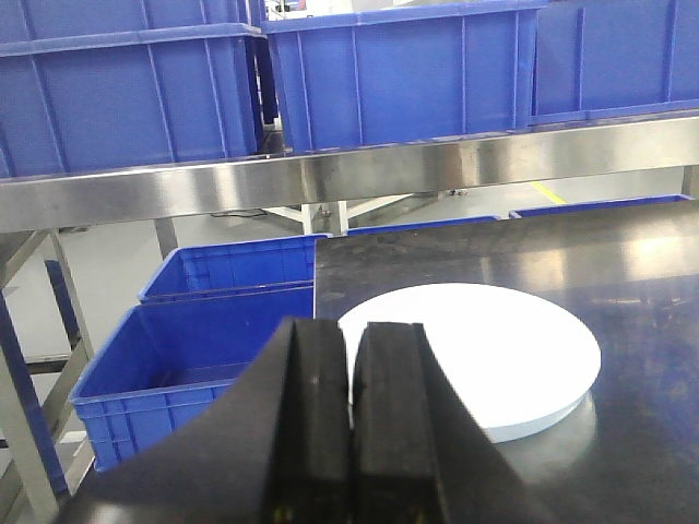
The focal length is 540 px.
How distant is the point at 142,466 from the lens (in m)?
0.065

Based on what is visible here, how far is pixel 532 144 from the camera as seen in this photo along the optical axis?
2.064 ft

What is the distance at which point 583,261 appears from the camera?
53.3 centimetres

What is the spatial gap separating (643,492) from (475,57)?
529mm

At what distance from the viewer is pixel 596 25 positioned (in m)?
0.758

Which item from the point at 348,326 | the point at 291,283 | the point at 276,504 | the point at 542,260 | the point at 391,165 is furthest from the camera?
the point at 291,283

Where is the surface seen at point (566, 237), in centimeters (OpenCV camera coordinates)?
(25.0, -0.1, 58.6)

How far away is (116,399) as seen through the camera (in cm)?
82.8

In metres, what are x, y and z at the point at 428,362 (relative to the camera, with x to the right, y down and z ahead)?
(0.017, 0.023, 0.099)

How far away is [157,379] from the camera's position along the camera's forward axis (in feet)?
3.724

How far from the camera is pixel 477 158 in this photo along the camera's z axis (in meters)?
0.633

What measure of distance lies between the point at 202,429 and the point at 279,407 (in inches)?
0.45

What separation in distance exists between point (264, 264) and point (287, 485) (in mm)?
1406

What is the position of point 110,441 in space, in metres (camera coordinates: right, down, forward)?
(-0.349, 0.318, 0.855)

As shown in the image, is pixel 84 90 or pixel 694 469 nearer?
pixel 694 469

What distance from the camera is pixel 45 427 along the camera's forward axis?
0.817m

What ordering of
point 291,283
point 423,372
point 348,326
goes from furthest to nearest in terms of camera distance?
point 291,283 > point 348,326 > point 423,372

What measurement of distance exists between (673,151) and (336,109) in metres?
0.400

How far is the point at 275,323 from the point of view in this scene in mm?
1158

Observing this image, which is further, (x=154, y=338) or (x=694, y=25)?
(x=154, y=338)

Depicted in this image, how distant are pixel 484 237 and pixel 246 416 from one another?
0.562 meters

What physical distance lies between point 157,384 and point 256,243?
45.6cm
